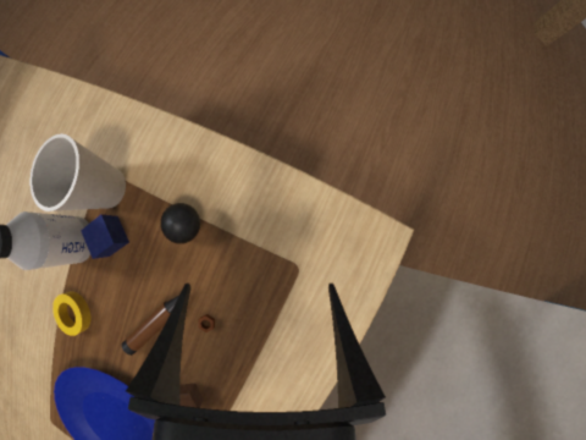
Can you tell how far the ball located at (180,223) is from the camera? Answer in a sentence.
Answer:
It's about 227 mm away.
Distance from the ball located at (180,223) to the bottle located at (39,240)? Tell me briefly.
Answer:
About 141 mm, straight-line.
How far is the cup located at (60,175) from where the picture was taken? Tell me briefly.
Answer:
199 mm.
